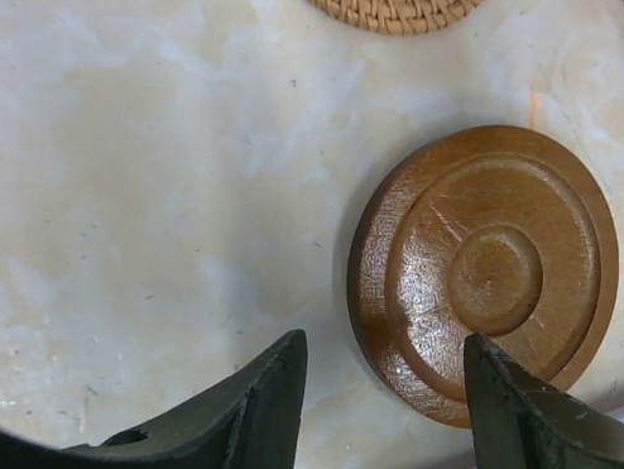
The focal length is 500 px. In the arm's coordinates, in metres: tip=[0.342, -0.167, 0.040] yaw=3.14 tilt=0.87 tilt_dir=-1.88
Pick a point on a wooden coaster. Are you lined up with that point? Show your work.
Wooden coaster: at (486, 237)
Going straight down, the gripper lands at: (369, 337)
Gap right in the image ~ 0.045 m
Gap up in the image ~ 0.034 m
Image right, in the arm's axes = (cos(yaw), sin(yaw)) = (cos(3.14), sin(3.14)) = (-1.000, 0.002)
Image up, in the arm's axes = (-sin(yaw), cos(yaw)) = (-0.002, -1.000)
Move = gap right * image right + gap up * image up = 0.045 * (-1.000, 0.002) + 0.034 * (-0.002, -1.000) = (-0.045, -0.034) m
Target = tip + move = (0.342, -0.167) + (-0.045, -0.034) = (0.297, -0.201) m
Length of the move = sqrt((-0.045)**2 + (-0.034)**2) = 0.056 m
Lined up (within 0.02 m)? 0.056 >= 0.02, so no
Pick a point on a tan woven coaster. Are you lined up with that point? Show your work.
Tan woven coaster: at (397, 6)
Going straight down, the gripper lands at: (369, 337)
Gap right in the image ~ 0.009 m
Gap up in the image ~ 0.107 m
Image right, in the arm's axes = (cos(yaw), sin(yaw)) = (cos(3.14), sin(3.14)) = (-1.000, 0.002)
Image up, in the arm's axes = (-sin(yaw), cos(yaw)) = (-0.002, -1.000)
Move = gap right * image right + gap up * image up = 0.009 * (-1.000, 0.002) + 0.107 * (-0.002, -1.000) = (-0.009, -0.107) m
Target = tip + move = (0.342, -0.167) + (-0.009, -0.107) = (0.333, -0.274) m
Length of the move = sqrt((-0.009)**2 + (-0.107)**2) = 0.107 m
Lined up (within 0.02 m)? 0.107 >= 0.02, so no
